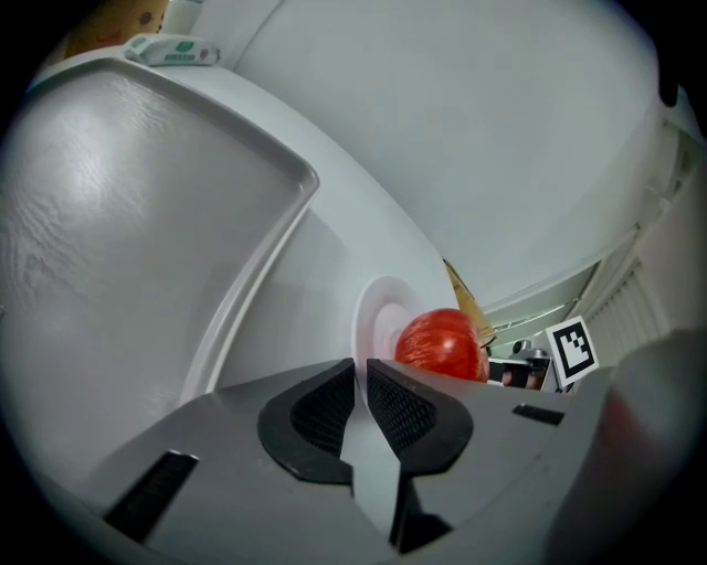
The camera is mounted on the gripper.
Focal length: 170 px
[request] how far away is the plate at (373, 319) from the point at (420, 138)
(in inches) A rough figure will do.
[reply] 20 inches
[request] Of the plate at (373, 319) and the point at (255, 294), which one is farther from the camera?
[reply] the plate at (373, 319)
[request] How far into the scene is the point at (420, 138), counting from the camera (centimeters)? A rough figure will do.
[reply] 36 centimeters
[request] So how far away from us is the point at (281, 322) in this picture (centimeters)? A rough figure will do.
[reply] 9 centimeters
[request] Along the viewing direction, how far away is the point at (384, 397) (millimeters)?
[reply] 83 millimeters
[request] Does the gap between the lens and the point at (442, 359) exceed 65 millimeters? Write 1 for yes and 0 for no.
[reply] 1
